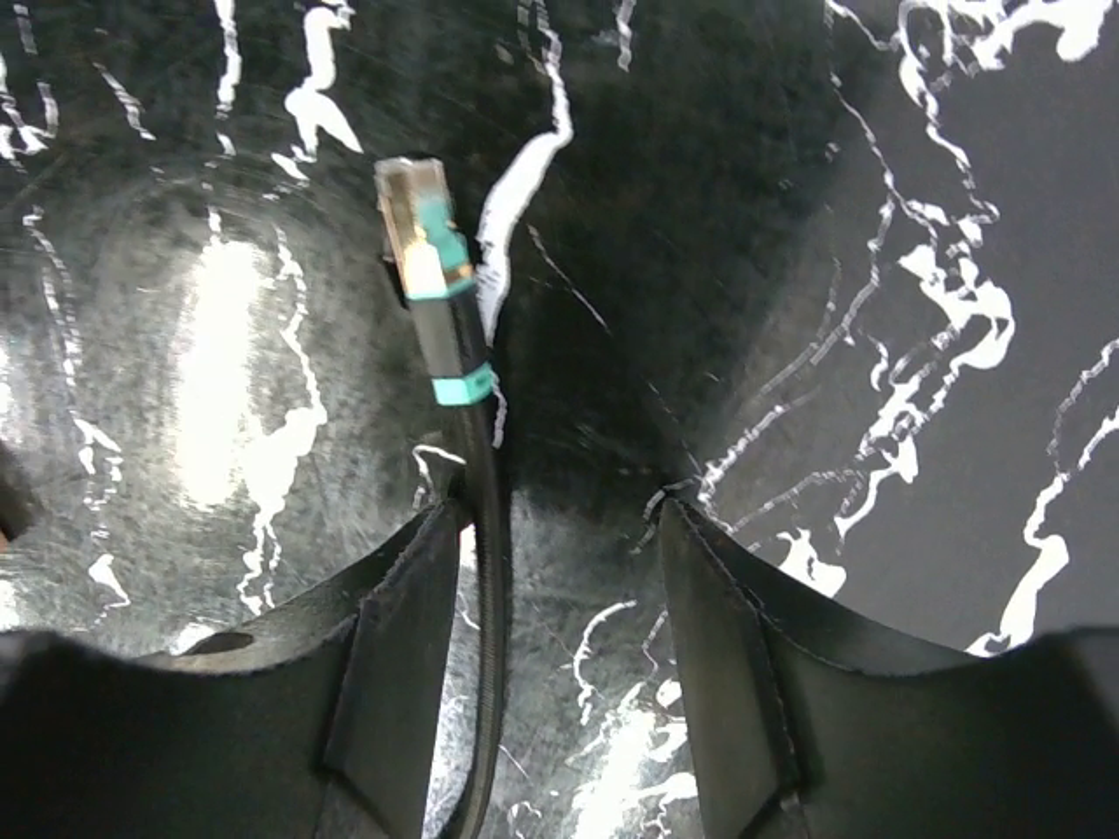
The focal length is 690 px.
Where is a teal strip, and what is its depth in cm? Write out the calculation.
Position in the image: (472, 388)
Edge pixels: (435, 397), (493, 378)
Size in the image = √((493 − 435)² + (397 − 378)²) = 61 px
Actual size ≈ 1.2 cm
Depth = focal length × actual size ÷ size in the image = 690 × 1.2 ÷ 61 = 13.6 cm
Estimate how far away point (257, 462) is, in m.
0.146
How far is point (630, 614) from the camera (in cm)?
16.4
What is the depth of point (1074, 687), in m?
0.033
